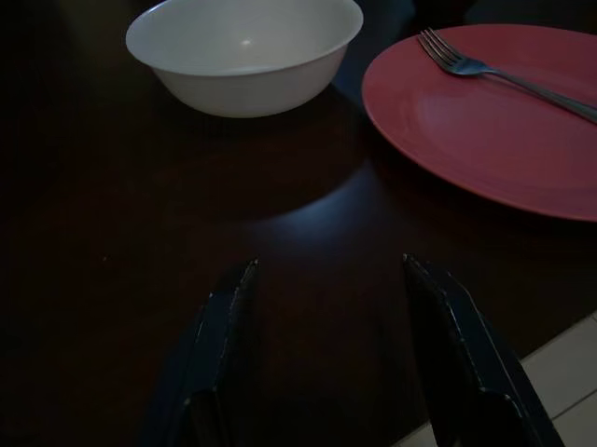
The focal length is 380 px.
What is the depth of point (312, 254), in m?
0.190
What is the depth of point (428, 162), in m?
0.208
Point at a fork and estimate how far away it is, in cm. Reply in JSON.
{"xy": [446, 56], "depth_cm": 28.5}
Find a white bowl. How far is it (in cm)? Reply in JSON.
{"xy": [233, 58], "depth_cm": 30.0}
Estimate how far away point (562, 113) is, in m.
0.244
